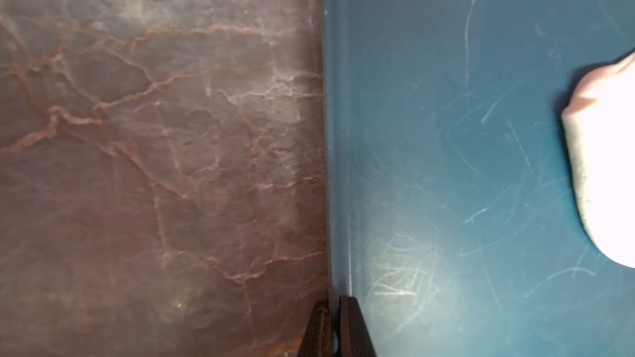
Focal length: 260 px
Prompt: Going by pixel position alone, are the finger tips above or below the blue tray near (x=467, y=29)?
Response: below

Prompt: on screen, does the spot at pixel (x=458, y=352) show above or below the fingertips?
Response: below

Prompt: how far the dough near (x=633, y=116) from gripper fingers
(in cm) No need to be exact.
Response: approx. 14 cm

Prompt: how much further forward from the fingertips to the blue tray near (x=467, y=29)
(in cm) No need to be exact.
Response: approx. 5 cm

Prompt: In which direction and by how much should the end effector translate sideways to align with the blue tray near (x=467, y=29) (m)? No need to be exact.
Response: right 0.05 m

